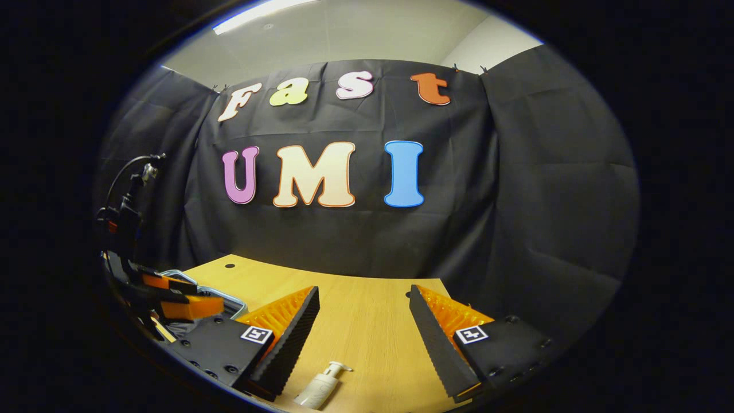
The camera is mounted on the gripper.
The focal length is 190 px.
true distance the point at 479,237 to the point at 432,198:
13.7 inches.
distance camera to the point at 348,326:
17.2 inches.
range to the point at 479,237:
31.4 inches.
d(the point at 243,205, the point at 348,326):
31.4 inches.
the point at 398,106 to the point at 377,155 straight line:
13.1 inches.
